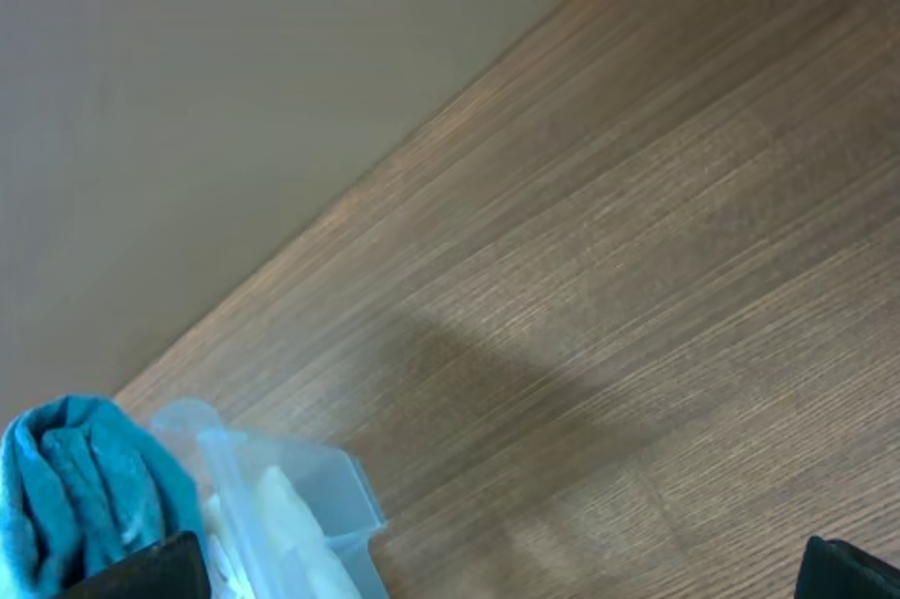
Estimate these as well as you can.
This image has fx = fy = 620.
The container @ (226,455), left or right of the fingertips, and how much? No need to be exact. Left 14 cm
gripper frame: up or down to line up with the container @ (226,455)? Down
